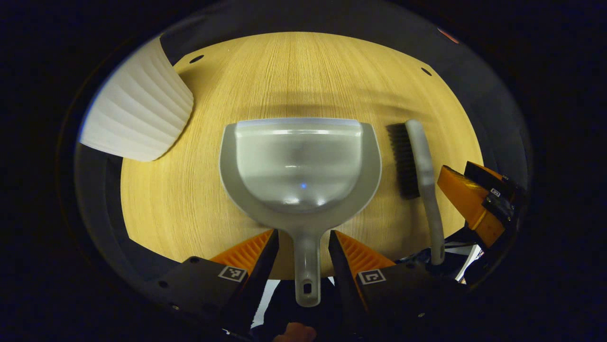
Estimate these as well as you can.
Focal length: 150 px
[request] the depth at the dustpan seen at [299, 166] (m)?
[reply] The dustpan seen at [299, 166] sits about 0.153 meters away.
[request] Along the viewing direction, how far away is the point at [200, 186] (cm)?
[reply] It's roughly 15.0 centimeters from the lens.
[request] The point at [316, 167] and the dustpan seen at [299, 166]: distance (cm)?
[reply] approx 1.6 centimeters
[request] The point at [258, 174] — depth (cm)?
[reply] Somewhere near 15.0 centimeters.
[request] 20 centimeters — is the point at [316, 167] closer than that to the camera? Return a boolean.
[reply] true
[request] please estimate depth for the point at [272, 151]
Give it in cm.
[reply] The depth is 15.2 centimeters.
